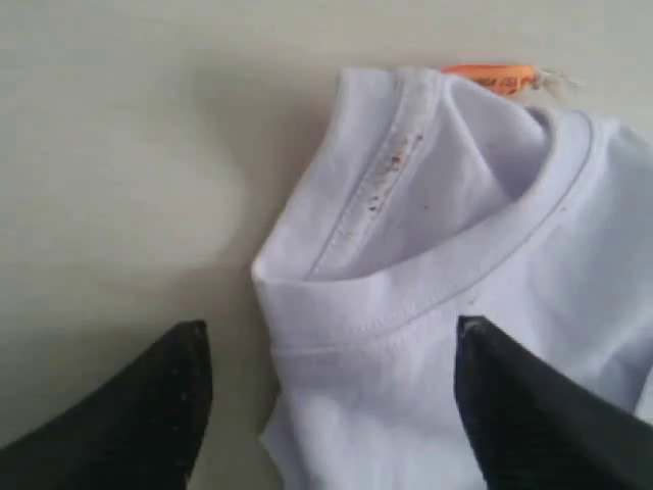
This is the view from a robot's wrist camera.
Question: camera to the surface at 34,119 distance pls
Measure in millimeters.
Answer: 111 millimeters

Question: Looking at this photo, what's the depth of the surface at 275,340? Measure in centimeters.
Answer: 12.8 centimeters

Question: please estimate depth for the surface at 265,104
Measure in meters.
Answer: 0.136 meters

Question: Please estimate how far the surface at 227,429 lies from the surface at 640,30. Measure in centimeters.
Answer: 22.9 centimeters

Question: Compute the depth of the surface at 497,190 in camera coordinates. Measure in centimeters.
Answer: 14.8 centimeters

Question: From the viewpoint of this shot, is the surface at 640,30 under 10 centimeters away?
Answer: No

